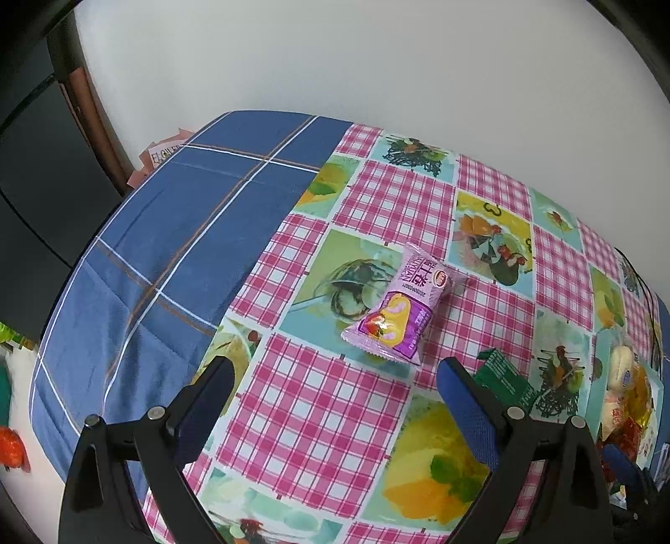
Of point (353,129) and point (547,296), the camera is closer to point (547,296).
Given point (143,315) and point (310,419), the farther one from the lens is point (143,315).
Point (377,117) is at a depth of 35 cm.
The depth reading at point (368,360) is 20 cm.
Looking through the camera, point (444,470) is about 16 cm away.
